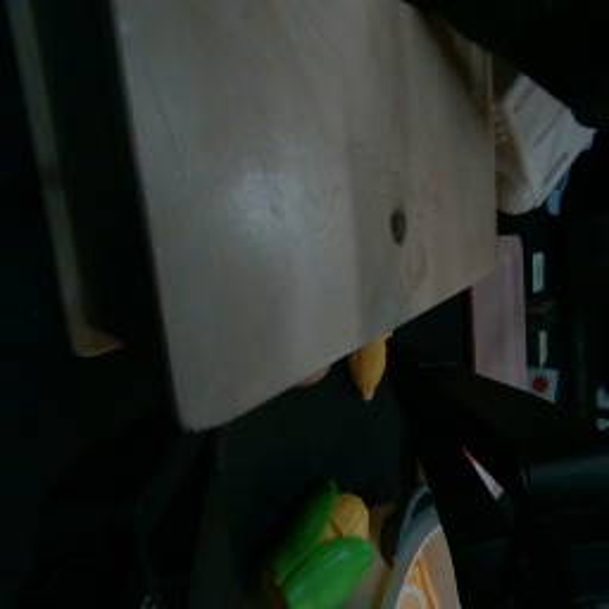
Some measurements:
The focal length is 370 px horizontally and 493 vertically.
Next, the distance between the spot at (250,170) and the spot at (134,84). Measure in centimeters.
2.3
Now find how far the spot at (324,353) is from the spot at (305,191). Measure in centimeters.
2.8
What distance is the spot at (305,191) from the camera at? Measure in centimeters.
8.2
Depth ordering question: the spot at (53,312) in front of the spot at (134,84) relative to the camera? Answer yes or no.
No
